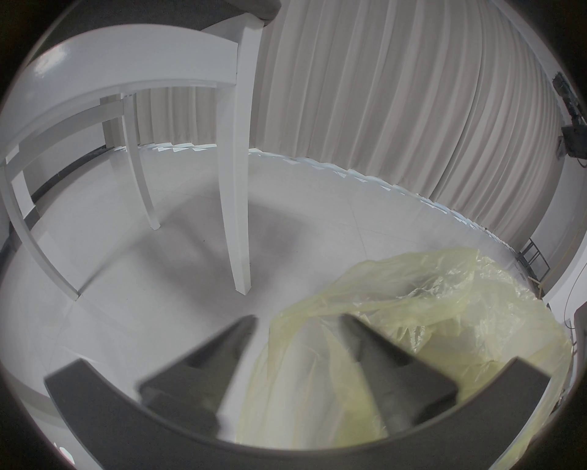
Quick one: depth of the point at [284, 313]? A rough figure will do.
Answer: About 31 cm.
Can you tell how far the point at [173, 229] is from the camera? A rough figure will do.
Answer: About 42 cm.
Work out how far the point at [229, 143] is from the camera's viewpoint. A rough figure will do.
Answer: About 14 cm.
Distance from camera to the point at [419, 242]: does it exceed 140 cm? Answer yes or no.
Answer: No.
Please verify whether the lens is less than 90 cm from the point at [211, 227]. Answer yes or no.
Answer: Yes.
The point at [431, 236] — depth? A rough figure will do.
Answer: About 69 cm.
